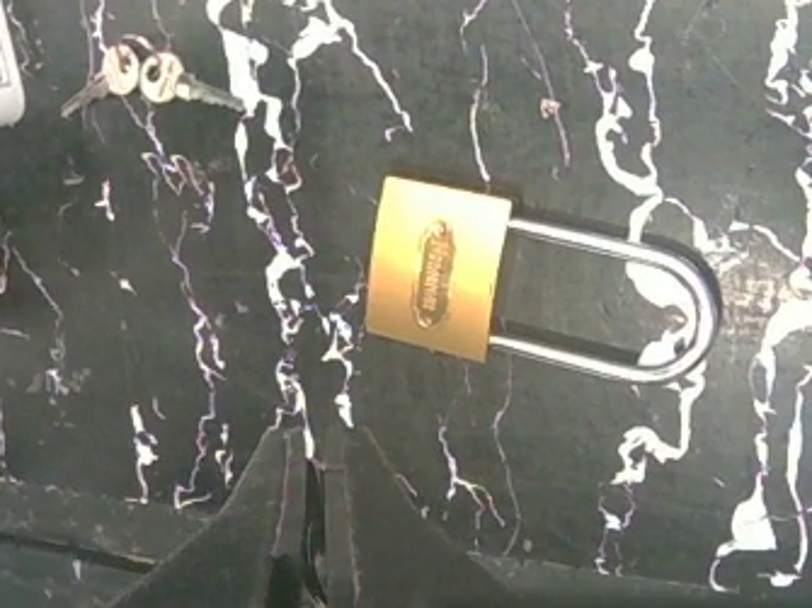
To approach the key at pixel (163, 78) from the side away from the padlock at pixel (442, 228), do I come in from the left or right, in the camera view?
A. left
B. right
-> A
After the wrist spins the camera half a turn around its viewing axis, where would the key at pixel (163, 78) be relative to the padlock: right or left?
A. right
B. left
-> A
